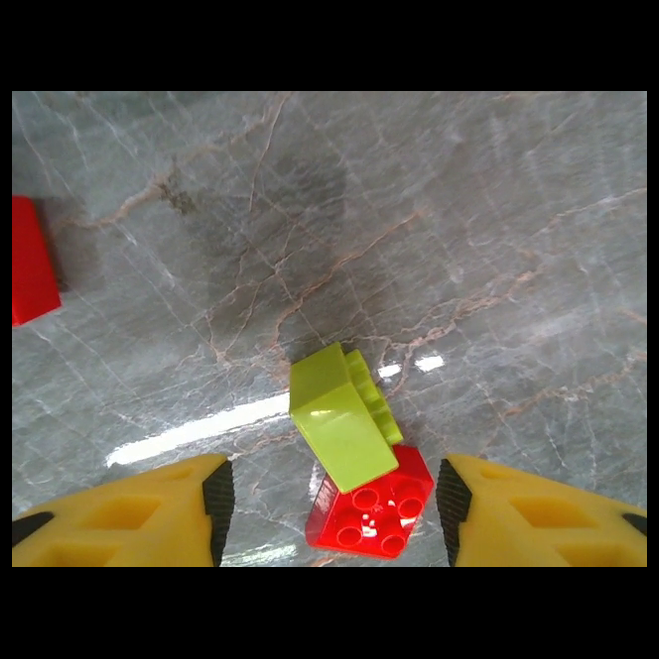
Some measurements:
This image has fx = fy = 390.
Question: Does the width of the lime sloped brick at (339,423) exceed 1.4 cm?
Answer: yes

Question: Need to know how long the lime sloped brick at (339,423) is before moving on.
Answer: around 4.2 cm

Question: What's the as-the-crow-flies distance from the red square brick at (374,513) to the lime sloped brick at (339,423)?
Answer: around 4.7 cm

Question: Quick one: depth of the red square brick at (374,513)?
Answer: around 13.1 cm

